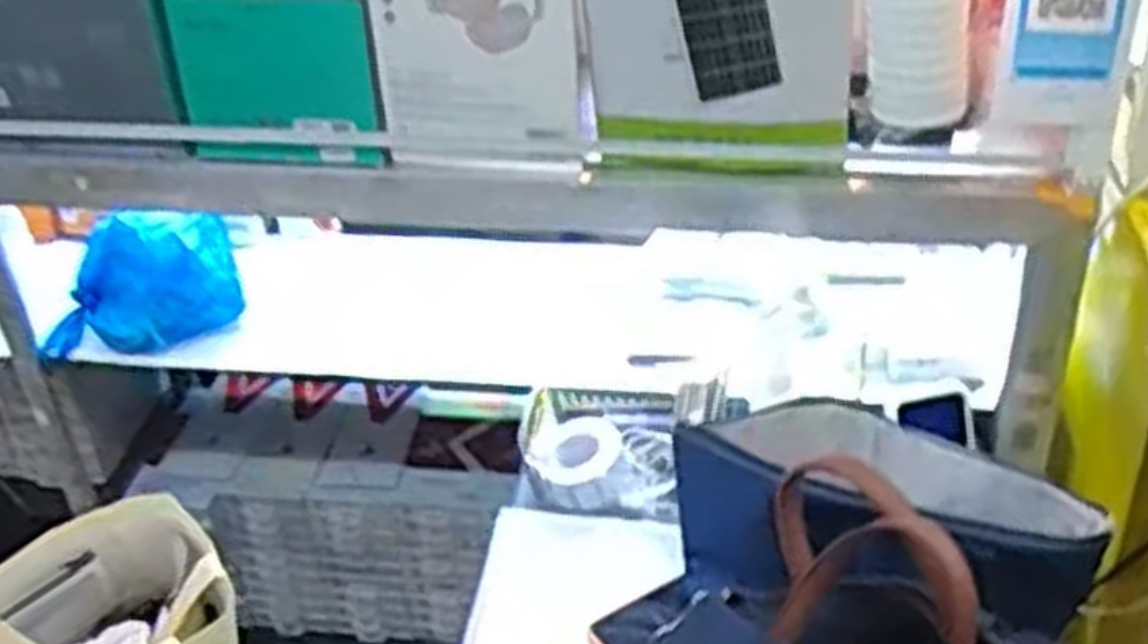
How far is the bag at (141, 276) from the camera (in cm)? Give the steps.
Endpoints: (41, 355), (223, 219)
Physical size ≈ 22.5 cm
Size in pixels = √((223 - 41)² + (355 - 219)²) = 227 px
Focal length ≈ 1310 px
Distance = focal length · physical size / size in pixels = 1310 · 22.5 / 227 = 129.8 cm
